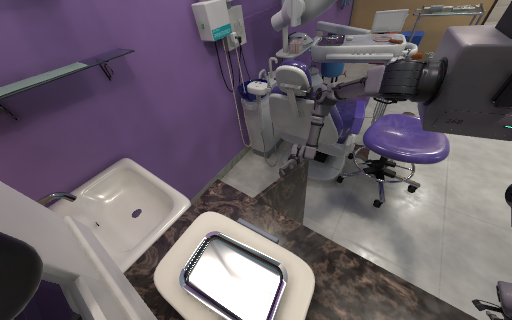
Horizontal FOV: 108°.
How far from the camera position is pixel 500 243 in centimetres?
119.5

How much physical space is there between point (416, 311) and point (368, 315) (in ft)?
0.250

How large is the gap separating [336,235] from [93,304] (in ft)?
4.790

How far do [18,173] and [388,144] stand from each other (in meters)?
1.853

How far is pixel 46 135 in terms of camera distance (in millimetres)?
790

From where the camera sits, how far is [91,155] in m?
0.941

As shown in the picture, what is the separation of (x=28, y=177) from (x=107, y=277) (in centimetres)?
97.9

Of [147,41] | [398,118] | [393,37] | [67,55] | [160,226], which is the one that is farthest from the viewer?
[393,37]

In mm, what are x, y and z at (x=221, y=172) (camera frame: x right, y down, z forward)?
(-337, 122, 1845)

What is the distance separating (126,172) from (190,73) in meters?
0.717

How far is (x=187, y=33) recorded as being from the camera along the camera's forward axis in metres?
1.124

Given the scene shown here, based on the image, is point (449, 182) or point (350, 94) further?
point (449, 182)

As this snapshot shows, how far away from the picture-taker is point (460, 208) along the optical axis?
4.526 feet

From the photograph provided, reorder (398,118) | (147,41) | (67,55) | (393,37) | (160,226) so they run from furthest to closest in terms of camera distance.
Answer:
1. (393,37)
2. (398,118)
3. (147,41)
4. (67,55)
5. (160,226)

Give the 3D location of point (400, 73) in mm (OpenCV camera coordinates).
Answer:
(402, -241, 525)

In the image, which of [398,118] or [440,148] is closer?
[440,148]

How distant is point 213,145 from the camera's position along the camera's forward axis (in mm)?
1628

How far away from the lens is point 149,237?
27.15 inches

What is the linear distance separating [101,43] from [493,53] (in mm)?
1310

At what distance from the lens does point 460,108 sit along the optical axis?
1.688ft

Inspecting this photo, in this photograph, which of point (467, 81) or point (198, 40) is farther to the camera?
point (198, 40)

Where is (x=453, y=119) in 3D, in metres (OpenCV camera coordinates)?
(0.564, -0.116, 0.539)

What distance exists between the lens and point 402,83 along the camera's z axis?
52.6 centimetres
